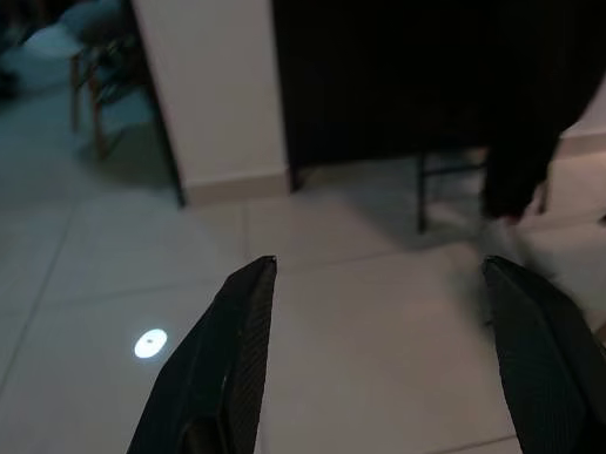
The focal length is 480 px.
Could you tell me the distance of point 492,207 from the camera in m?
1.10

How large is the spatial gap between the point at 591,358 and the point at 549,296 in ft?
0.04

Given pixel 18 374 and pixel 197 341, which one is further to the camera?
pixel 18 374

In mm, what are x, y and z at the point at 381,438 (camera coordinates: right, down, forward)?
(141, 380, 871)

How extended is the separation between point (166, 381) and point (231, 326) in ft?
0.04

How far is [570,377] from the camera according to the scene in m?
0.07

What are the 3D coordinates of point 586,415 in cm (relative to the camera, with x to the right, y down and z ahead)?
(4.0, 2.6, 6.6)

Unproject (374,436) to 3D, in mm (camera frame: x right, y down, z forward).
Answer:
(128, 379, 874)

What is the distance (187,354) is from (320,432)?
2.906 ft

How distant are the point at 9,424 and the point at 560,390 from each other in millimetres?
1100

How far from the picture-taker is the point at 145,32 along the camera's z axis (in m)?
1.09

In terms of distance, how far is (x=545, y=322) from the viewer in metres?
0.07

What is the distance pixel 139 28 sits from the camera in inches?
42.76

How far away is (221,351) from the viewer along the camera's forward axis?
0.08 metres

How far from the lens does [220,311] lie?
0.08 metres

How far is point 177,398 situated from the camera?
71 mm

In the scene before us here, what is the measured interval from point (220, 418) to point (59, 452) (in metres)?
1.00

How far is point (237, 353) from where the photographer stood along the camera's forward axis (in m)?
0.07

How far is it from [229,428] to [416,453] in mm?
890
